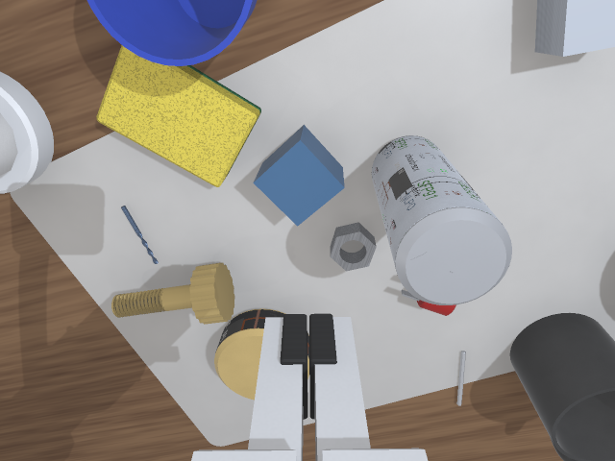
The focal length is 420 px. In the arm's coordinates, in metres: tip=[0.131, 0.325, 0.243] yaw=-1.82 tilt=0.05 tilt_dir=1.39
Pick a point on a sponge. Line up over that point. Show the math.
Sponge: at (178, 114)
Where the gripper would land: (318, 181)
Error right in the image ≈ -0.092 m
Error up in the image ≈ 0.038 m
Image right, in the arm's axes = (cos(yaw), sin(yaw)) = (cos(-1.82), sin(-1.82)) = (-0.247, -0.969)
Image up, in the arm's axes = (-sin(yaw), cos(yaw)) = (0.969, -0.247)
Move = error right × image right + error up × image up = -0.092 × (-0.247, -0.969) + 0.038 × (0.969, -0.247) = (0.060, 0.080) m
Target = tip + move = (0.131, 0.325) + (0.060, 0.080) = (0.191, 0.405) m
Length of the move = √(0.060² + 0.080²) = 0.100 m
Lined up already (within 0.02 m)? 0.100 ≥ 0.02, so no
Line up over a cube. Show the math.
Cube: at (300, 176)
Where the gripper would land: (318, 181)
Error right in the image ≈ -0.011 m
Error up in the image ≈ 0.003 m
Image right, in the arm's axes = (cos(yaw), sin(yaw)) = (cos(-1.82), sin(-1.82)) = (-0.247, -0.969)
Image up, in the arm's axes = (-sin(yaw), cos(yaw)) = (0.969, -0.247)
Move = error right × image right + error up × image up = -0.011 × (-0.247, -0.969) + 0.003 × (0.969, -0.247) = (0.006, 0.010) m
Target = tip + move = (0.131, 0.325) + (0.006, 0.010) = (0.137, 0.335) m
Length of the move = √(0.006² + 0.010²) = 0.012 m
Lined up already (within 0.02 m)? 0.012 < 0.02, so yes
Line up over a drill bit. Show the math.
Drill bit: at (138, 232)
Where the gripper would land: (318, 181)
Error right in the image ≈ -0.148 m
Error up in the image ≈ -0.062 m
Image right, in the arm's axes = (cos(yaw), sin(yaw)) = (cos(-1.82), sin(-1.82)) = (-0.247, -0.969)
Image up, in the arm's axes = (-sin(yaw), cos(yaw)) = (0.969, -0.247)
Move = error right × image right + error up × image up = -0.148 × (-0.247, -0.969) + (-0.062) × (0.969, -0.247) = (-0.024, 0.159) m
Target = tip + move = (0.131, 0.325) + (-0.024, 0.159) = (0.107, 0.484) m
Length of the move = √((-0.024)² + 0.159²) = 0.161 m
Lined up already (within 0.02 m)? 0.161 ≥ 0.02, so no
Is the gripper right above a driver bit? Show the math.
Driver bit: at (461, 377)
Where the gripper would land: (318, 181)
Error right in the image ≈ 0.137 m
Error up in the image ≈ -0.212 m
Image right, in the arm's axes = (cos(yaw), sin(yaw)) = (cos(-1.82), sin(-1.82)) = (-0.247, -0.969)
Image up, in the arm's axes = (-sin(yaw), cos(yaw)) = (0.969, -0.247)
Move = error right × image right + error up × image up = 0.137 × (-0.247, -0.969) + (-0.212) × (0.969, -0.247) = (-0.239, -0.080) m
Target = tip + move = (0.131, 0.325) + (-0.239, -0.080) = (-0.108, 0.245) m
Length of the move = √((-0.239)² + (-0.080)²) = 0.252 m
Lined up (within 0.02 m)? 0.252 ≥ 0.02, so no
